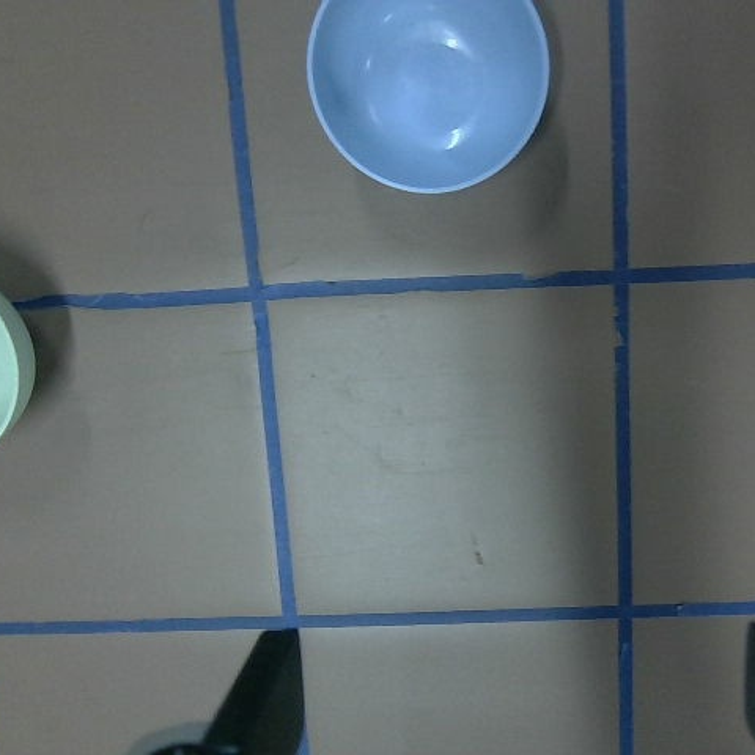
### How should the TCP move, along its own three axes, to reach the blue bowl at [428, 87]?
left by 36 mm; up by 205 mm; forward by 316 mm

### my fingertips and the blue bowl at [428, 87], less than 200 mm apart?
no

